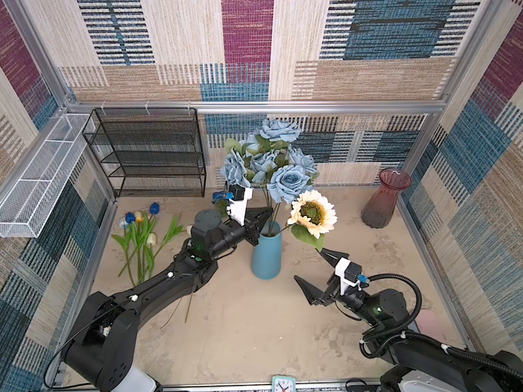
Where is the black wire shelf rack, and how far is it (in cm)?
(142, 152), 112.1 cm
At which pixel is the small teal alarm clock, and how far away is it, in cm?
(283, 388), 75.7 cm
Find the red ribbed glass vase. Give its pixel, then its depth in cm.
(378, 213), 106.9 cm
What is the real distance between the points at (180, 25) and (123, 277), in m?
0.767
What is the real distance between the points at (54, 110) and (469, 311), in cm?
140.6
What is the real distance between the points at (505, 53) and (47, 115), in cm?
126.1
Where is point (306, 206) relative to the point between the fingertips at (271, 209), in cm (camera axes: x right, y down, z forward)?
5.8, -0.2, -15.6
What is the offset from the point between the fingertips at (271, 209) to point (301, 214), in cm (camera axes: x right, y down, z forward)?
4.6, 1.4, -16.2
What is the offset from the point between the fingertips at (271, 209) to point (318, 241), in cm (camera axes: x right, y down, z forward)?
8.5, 7.2, -14.2
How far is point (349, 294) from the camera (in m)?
0.670
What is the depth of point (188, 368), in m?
0.806
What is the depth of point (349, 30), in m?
0.821
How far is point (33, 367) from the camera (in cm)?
79.1
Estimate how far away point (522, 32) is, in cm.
71.5
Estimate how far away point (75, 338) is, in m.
0.460
